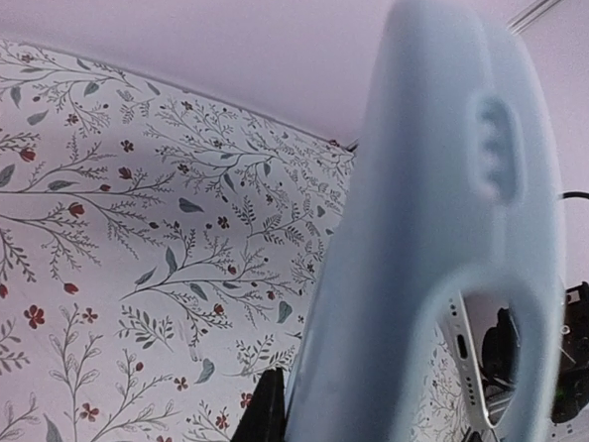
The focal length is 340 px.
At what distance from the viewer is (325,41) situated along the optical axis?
1.698ft

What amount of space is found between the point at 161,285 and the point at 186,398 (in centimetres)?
10.3

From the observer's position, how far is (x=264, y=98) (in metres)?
0.591

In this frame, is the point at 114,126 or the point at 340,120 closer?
the point at 114,126

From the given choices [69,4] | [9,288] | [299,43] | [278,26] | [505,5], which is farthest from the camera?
[505,5]

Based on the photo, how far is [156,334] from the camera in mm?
259

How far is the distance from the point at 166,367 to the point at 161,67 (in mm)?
407

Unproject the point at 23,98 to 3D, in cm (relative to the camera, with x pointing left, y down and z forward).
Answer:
(28.2, -12.4, 25.6)

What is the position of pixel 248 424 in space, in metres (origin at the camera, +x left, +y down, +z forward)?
(0.010, 0.045, 0.065)

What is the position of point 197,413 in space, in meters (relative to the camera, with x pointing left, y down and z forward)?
(0.081, 0.161, 0.243)

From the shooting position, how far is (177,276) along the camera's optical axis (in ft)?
1.003

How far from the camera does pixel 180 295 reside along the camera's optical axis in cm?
29.8

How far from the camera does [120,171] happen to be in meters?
0.316

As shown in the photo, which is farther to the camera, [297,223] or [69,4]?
[297,223]

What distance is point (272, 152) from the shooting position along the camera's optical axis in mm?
554

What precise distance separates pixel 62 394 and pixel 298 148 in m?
0.554

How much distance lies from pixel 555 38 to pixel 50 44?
0.985 metres

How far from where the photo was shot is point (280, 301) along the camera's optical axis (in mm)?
387

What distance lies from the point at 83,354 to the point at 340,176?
23.18 inches

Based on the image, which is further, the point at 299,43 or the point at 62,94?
the point at 299,43

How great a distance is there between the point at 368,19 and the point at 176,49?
0.322 meters

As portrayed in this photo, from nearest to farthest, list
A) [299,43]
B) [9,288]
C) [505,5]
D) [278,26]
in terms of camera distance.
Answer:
[9,288] → [278,26] → [299,43] → [505,5]

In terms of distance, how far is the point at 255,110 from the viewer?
2.005 feet
